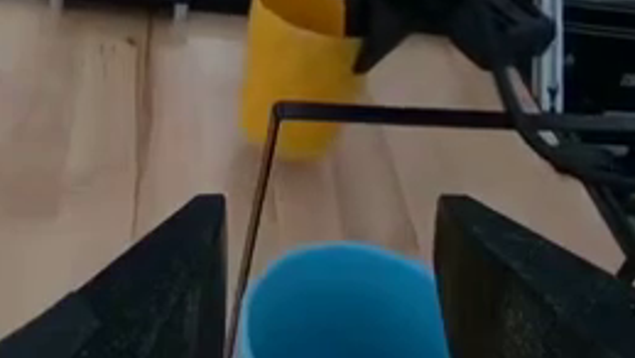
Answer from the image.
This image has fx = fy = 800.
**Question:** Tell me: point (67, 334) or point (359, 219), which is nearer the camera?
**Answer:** point (67, 334)

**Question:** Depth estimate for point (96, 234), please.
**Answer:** 19.1 inches

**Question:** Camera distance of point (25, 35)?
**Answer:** 24.7 inches

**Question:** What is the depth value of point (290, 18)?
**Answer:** 21.0 inches

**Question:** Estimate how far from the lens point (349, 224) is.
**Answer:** 21.2 inches

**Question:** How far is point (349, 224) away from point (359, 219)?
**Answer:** 0.4 inches

